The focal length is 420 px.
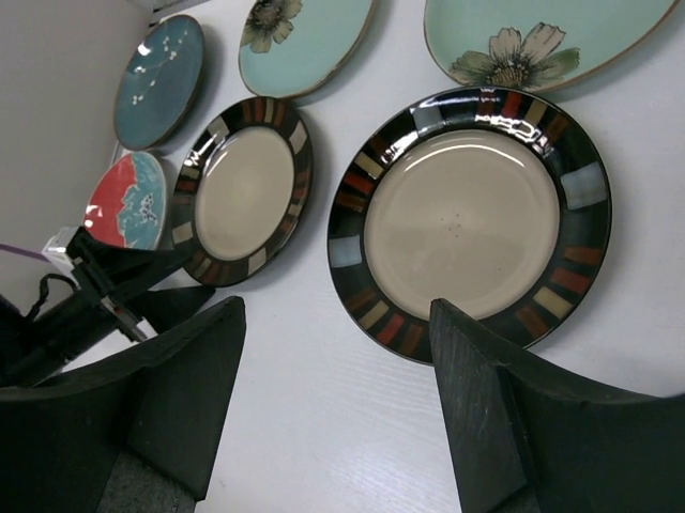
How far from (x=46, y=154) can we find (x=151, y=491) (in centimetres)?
77.4

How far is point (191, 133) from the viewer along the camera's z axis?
0.583m

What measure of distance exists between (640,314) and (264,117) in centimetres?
40.6

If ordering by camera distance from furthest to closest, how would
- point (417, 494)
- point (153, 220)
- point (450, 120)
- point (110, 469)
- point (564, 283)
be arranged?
1. point (153, 220)
2. point (450, 120)
3. point (417, 494)
4. point (564, 283)
5. point (110, 469)

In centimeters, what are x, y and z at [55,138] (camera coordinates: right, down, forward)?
(-48.6, -18.9, 67.9)

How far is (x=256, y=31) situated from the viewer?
1.731ft

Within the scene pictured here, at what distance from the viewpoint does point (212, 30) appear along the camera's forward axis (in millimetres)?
611

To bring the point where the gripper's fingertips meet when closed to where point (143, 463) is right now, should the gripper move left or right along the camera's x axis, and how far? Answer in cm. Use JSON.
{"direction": "left", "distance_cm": 3.3}

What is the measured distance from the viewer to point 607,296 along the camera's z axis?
0.914ft

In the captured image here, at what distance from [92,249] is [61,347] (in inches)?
3.90

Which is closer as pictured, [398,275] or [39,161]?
[398,275]

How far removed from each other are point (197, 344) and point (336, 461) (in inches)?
11.94

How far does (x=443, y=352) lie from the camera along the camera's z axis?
12.6 centimetres

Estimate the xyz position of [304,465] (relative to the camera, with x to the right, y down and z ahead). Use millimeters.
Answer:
(-43, 192, 377)

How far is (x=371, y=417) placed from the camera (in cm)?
35.2

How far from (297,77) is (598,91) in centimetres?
30.8

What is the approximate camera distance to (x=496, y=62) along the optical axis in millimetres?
348

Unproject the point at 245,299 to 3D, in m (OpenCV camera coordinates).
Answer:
(-0.116, 0.051, 0.460)

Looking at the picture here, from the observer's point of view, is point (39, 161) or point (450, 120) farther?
point (39, 161)

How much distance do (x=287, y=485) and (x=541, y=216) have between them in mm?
321

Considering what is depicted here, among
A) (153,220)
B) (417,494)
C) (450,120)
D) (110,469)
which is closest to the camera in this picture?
(110,469)

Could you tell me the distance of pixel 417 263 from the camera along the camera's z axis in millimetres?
349

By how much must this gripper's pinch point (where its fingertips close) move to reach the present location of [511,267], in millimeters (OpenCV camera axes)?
(122, -9, 157)

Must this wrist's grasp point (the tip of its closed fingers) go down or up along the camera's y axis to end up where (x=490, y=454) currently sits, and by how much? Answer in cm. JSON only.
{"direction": "down", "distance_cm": 2.2}

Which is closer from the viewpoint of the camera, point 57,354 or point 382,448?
point 382,448

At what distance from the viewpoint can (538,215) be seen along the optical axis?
0.993 ft

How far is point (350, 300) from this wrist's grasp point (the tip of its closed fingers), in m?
0.211
